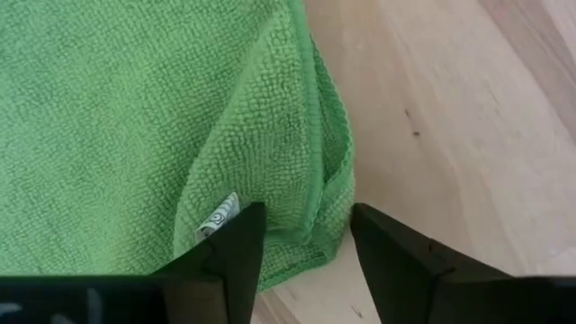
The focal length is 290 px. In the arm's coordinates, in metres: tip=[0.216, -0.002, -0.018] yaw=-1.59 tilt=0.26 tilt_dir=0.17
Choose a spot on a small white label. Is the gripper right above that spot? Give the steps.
Small white label: at (216, 218)
Where the gripper would land: (315, 213)
Gap right in the image ≈ -0.034 m
Gap up in the image ≈ 0.000 m
Image right, in the arm's axes = (cos(yaw), sin(yaw)) = (cos(-1.59), sin(-1.59)) = (-0.019, -1.000)
Image up, in the arm's axes = (-sin(yaw), cos(yaw)) = (1.000, -0.019)
Move = gap right · image right + gap up · image up = -0.034 · (-0.019, -1.000) + 0.000 · (1.000, -0.019) = (0.001, 0.034) m
Goal = tip + move = (0.216, -0.002) + (0.001, 0.034) = (0.217, 0.032) m
Distance to move = √(0.001² + 0.034²) = 0.034 m
Lined up (within 0.02 m)? 0.034 ≥ 0.02, so no
